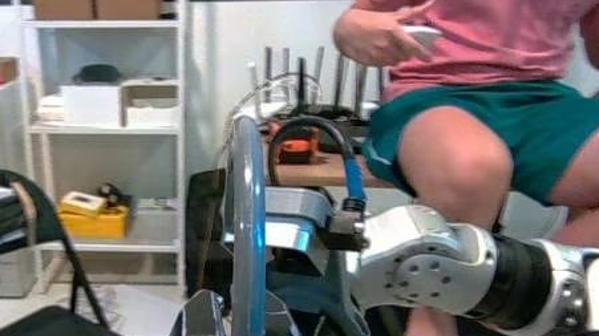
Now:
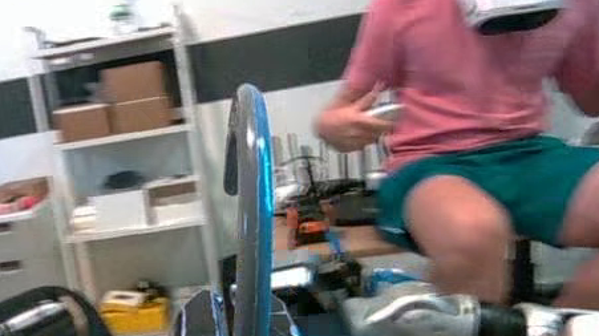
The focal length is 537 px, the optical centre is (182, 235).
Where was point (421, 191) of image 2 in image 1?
[421, 123]
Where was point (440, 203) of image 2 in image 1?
[440, 137]
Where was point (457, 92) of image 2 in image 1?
[481, 19]
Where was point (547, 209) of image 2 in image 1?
[549, 160]
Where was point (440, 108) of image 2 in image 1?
[457, 35]
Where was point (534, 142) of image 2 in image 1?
[550, 87]
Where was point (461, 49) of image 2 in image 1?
out of view
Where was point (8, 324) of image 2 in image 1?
out of view
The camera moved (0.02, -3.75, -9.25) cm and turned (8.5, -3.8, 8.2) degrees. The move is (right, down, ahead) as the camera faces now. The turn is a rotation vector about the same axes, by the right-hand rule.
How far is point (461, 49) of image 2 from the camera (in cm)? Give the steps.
Match in image 1: out of view, so can't triangulate
Estimated depth ≈ 101.6 cm
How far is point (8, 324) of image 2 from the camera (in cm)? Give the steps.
Match in image 1: out of view, so can't triangulate
Estimated depth ≈ 108.1 cm
